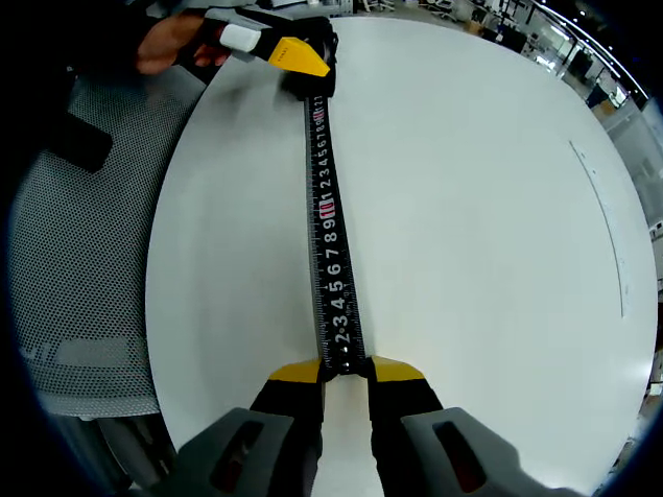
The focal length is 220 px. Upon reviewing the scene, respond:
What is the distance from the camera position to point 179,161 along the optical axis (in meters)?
0.19

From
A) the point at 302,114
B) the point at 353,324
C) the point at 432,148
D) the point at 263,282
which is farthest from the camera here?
the point at 302,114

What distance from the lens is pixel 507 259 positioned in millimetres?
131

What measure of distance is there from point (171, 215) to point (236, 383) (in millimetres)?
157

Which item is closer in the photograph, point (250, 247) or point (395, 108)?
point (250, 247)

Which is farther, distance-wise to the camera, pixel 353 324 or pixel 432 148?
pixel 432 148

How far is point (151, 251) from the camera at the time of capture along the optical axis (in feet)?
0.52

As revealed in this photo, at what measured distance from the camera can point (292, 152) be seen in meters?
0.17

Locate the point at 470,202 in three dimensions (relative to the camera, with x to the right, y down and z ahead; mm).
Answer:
(108, -37, 146)

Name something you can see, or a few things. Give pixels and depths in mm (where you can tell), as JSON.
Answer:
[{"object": "case", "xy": [312, 42]}, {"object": "blade", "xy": [329, 251], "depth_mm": 129}, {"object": "mesh chair seat", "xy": [92, 259]}]

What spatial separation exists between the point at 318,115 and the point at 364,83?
8.7cm

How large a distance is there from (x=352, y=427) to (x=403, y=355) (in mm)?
61

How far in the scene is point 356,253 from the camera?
142 mm

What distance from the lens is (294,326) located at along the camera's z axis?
0.433 ft

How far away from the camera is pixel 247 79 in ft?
0.73

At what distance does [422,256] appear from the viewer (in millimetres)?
138

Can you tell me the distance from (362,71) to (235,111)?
0.520 ft

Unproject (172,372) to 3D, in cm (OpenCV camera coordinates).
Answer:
(-13.3, 10.1, 12.7)
